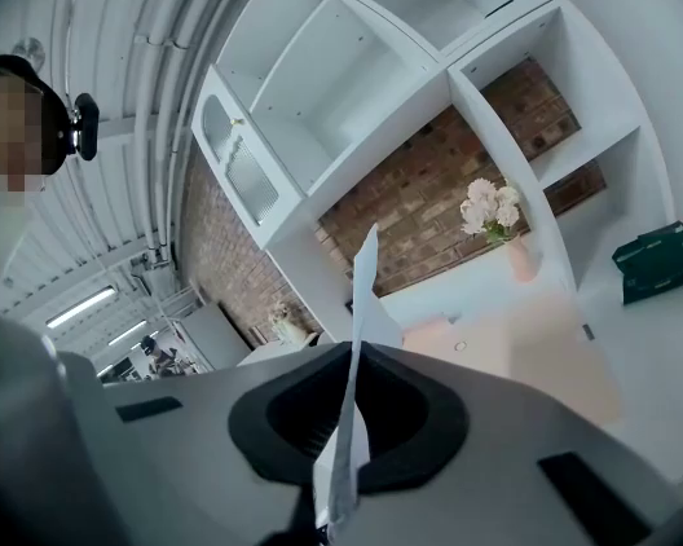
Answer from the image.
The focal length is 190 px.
How far off is pixel [207, 144] from whoever took this picture?
(a) 58.0 cm
(b) 38.3 cm
Answer: (a)
Find the depth of pixel [311, 233].
(a) 118.0 cm
(b) 42.7 cm
(c) 84.1 cm
(d) 59.9 cm
Answer: (c)
Pixel [214, 321] — depth?
(a) 108.3 cm
(b) 227.8 cm
Answer: (b)
Give me the depth of pixel [195, 157].
(a) 200.2 cm
(b) 313.2 cm
(c) 127.9 cm
(d) 81.7 cm
Answer: (c)
Let me know the depth of pixel [415, 93].
(a) 92.0 cm
(b) 59.1 cm
(c) 24.4 cm
(d) 38.0 cm
Answer: (c)
